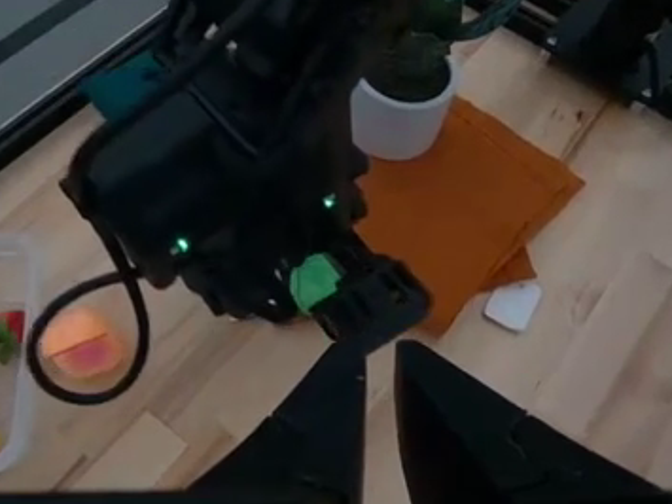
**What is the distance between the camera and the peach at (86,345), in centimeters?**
42.9 centimeters

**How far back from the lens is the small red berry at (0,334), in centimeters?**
45.1 centimeters

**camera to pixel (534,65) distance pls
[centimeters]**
66.9 centimeters

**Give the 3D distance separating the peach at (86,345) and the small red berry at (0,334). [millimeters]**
77 millimeters

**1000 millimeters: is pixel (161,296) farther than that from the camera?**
no

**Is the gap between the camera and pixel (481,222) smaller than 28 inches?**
yes

